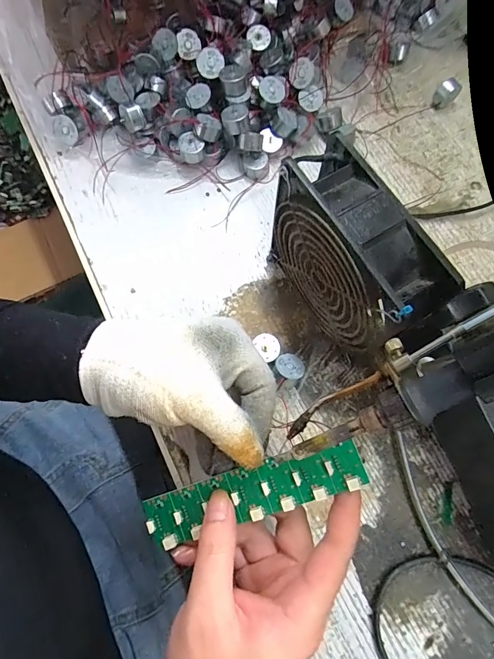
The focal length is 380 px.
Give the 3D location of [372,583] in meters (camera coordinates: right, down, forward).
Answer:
(0.088, 0.178, 0.263)

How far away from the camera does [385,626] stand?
0.255m

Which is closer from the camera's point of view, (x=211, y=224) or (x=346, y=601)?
(x=346, y=601)

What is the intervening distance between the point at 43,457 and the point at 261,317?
0.891ft

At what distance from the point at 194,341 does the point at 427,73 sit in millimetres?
385

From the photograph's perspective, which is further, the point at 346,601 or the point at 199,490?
the point at 346,601

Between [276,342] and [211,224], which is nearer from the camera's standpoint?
[276,342]

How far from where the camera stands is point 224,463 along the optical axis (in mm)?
234

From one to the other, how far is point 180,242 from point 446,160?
0.878ft

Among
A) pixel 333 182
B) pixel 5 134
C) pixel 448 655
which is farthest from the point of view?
pixel 5 134

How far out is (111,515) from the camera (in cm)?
37.0

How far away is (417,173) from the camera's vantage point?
36.0cm

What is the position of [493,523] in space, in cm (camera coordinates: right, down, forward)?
(17.7, 14.0, 27.1)

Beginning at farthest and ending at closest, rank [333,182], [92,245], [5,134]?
[5,134]
[92,245]
[333,182]

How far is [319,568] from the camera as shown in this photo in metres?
0.197

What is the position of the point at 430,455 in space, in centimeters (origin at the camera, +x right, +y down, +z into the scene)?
(14.1, 9.7, 29.0)

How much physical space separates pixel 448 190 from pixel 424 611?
1.129 ft

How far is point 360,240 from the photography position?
206mm

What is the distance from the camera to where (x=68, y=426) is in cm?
40.4

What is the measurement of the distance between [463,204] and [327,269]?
0.638ft

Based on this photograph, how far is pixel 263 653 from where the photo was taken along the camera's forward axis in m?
0.179

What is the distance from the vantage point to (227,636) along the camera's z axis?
182mm

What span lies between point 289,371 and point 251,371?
0.207ft
